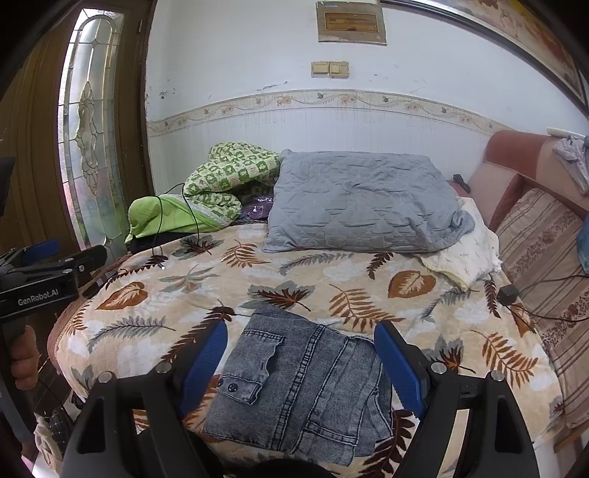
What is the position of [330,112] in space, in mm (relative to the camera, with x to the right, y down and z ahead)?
(151, -676, 870)

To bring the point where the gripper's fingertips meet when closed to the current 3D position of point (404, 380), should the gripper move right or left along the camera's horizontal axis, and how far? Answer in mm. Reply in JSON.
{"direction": "right", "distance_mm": 42}

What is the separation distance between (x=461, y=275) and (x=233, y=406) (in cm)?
59.0

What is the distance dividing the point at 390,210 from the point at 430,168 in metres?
0.276

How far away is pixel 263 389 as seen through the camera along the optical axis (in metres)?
0.251

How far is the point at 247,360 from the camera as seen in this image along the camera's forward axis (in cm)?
29.5

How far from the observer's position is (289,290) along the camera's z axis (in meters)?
0.519

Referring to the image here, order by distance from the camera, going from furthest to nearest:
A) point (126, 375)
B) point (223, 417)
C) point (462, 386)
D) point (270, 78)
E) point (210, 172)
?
point (270, 78) > point (210, 172) > point (126, 375) > point (223, 417) > point (462, 386)

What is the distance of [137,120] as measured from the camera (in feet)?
2.788

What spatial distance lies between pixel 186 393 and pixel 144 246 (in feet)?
2.454

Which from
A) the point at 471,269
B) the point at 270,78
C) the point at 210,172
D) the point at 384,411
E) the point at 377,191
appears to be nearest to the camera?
the point at 384,411

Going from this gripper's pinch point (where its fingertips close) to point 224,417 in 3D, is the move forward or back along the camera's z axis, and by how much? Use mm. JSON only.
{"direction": "forward", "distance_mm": 80}

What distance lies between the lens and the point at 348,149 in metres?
0.940

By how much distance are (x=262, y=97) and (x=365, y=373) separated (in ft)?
3.766

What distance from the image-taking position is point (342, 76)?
30.30 inches

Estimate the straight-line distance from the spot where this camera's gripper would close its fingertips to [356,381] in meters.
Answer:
0.204

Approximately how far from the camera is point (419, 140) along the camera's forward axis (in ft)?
2.769

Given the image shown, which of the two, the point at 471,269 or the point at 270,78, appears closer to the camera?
the point at 471,269

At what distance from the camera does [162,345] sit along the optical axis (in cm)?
34.9

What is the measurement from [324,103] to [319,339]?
3.269 ft

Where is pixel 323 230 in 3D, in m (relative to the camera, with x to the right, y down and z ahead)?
(0.073, -0.083, 0.641)

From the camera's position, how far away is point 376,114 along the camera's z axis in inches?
32.77

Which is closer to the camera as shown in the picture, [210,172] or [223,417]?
[223,417]

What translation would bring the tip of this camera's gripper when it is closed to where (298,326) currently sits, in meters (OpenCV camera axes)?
(0.000, 0.066, 0.207)

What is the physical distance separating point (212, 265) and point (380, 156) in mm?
660

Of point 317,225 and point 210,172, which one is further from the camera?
point 210,172

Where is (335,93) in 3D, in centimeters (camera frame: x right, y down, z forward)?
(17.4, -75.9, 81.8)
